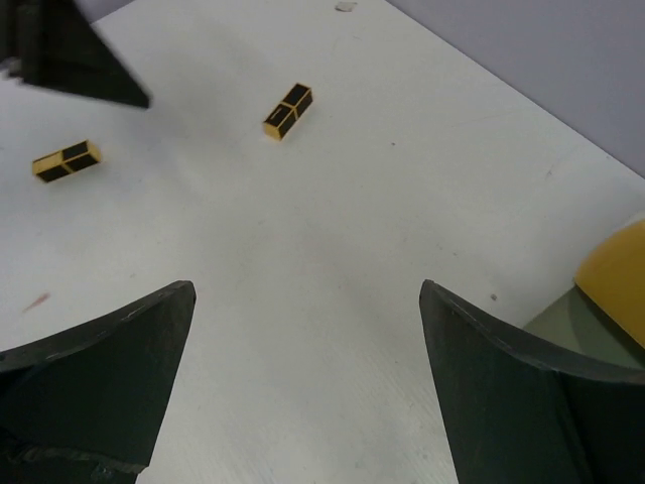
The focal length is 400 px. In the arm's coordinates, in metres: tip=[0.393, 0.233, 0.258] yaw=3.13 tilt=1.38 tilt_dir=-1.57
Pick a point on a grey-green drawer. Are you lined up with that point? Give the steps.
Grey-green drawer: pixel (579, 328)
Where the gripper would land if it went straight down: (338, 389)
Gap right in the picture ≈ 0.188 m
Gap up in the picture ≈ 0.031 m
Picture right, in the arm's axes = (cos(yaw), sin(yaw)) = (cos(3.13), sin(3.13)) = (-1.000, 0.012)
Picture up, in the arm's axes = (-sin(yaw), cos(yaw)) = (-0.012, -1.000)
Move = gap right × picture right + gap up × picture up = 0.188 × (-1.000, 0.012) + 0.031 × (-0.012, -1.000) = (-0.188, -0.029) m
Goal = tip + move = (0.393, 0.233) + (-0.188, -0.029) = (0.205, 0.204) m
Distance to move = √((-0.188)² + (-0.029)²) = 0.190 m
Lined up (within 0.02 m)? 0.190 ≥ 0.02, so no
